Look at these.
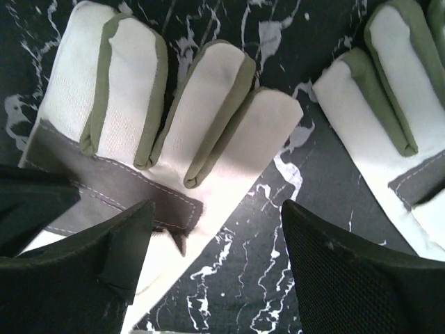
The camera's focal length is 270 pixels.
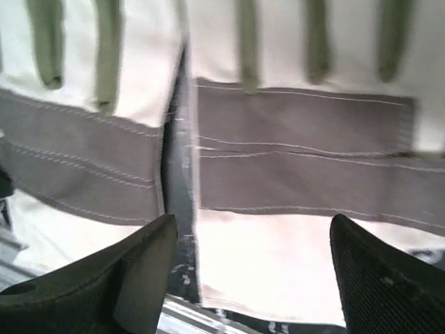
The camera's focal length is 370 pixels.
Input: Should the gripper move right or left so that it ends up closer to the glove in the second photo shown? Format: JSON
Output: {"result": "left"}
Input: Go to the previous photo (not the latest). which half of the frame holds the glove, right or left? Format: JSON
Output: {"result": "left"}
